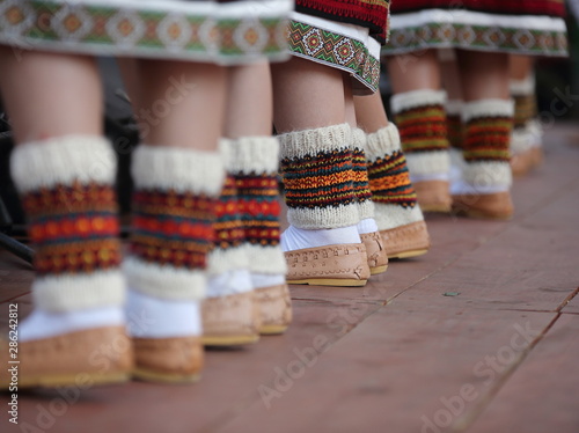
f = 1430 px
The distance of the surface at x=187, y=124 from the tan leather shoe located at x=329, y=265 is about 0.62 m.
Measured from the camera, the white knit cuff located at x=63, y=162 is 1.60 m away.
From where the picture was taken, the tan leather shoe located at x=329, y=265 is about 2.24 m away.
